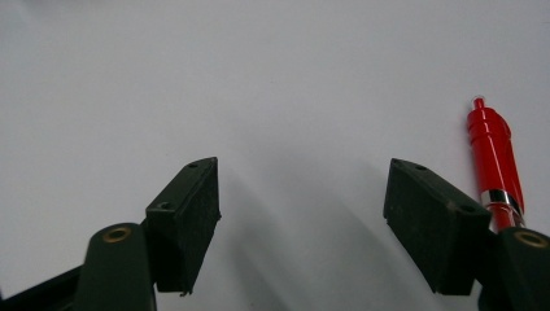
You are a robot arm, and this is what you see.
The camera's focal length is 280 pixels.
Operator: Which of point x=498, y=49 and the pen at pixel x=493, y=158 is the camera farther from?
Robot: Point x=498, y=49.
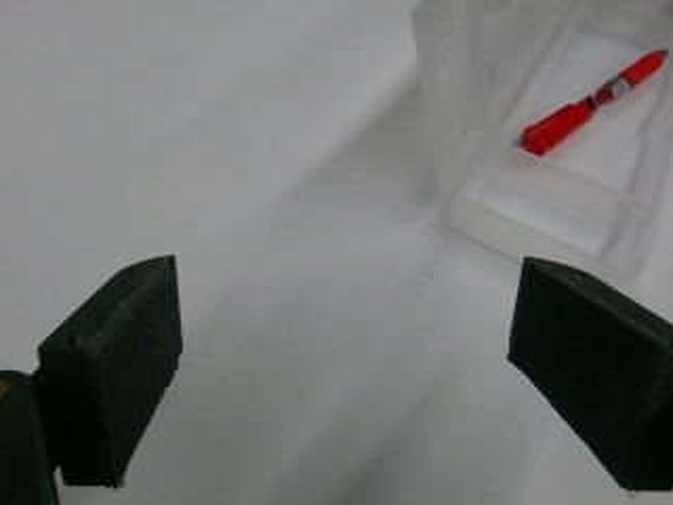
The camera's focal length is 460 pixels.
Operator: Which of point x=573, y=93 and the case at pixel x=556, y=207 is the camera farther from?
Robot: Point x=573, y=93.
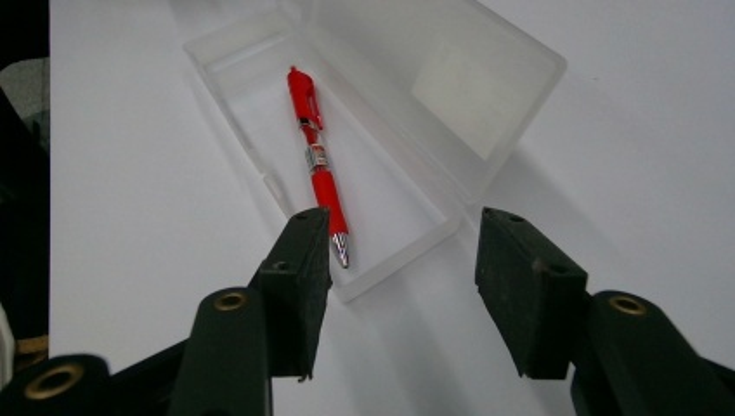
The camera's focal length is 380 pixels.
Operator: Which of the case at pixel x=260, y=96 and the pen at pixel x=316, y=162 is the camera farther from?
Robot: The case.
